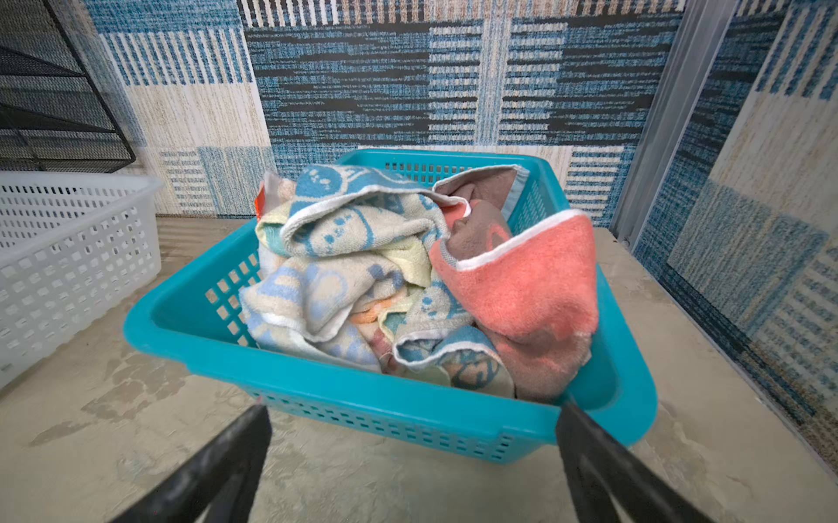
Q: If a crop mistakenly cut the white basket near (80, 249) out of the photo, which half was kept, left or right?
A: Right.
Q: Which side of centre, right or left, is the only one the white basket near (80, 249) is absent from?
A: Right.
